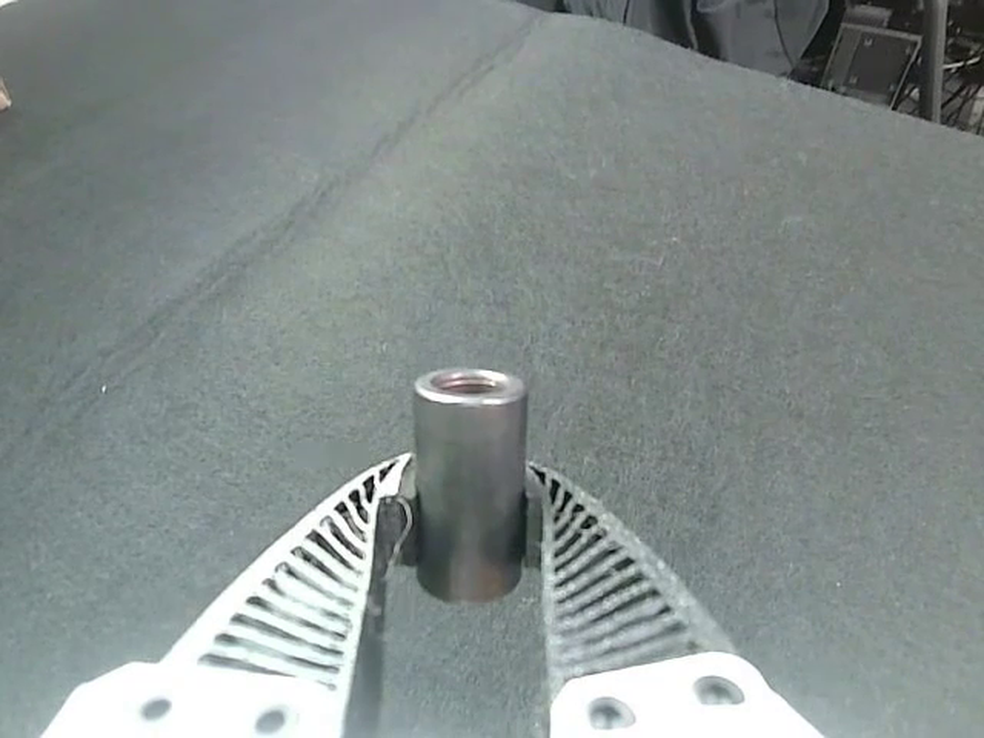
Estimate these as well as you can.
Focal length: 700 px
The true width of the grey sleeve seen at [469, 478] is 2 cm.
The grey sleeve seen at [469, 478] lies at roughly 12 cm from the camera.
